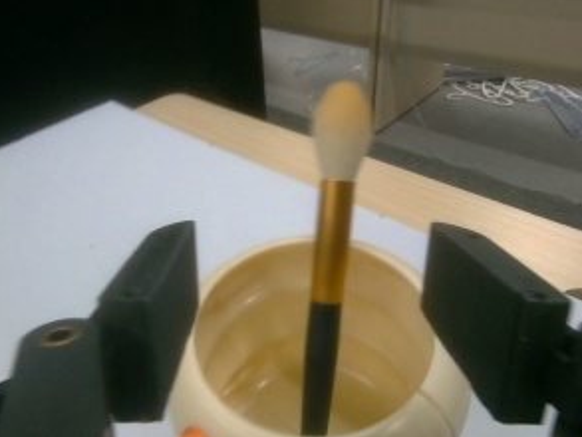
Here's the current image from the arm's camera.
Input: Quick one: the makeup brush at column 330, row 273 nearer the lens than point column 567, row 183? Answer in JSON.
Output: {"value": true}
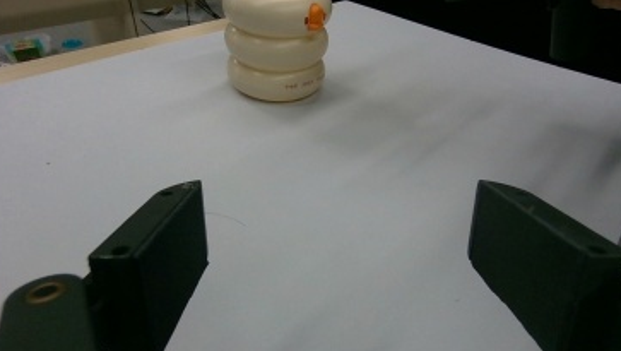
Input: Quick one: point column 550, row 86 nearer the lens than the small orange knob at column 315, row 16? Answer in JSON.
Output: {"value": false}
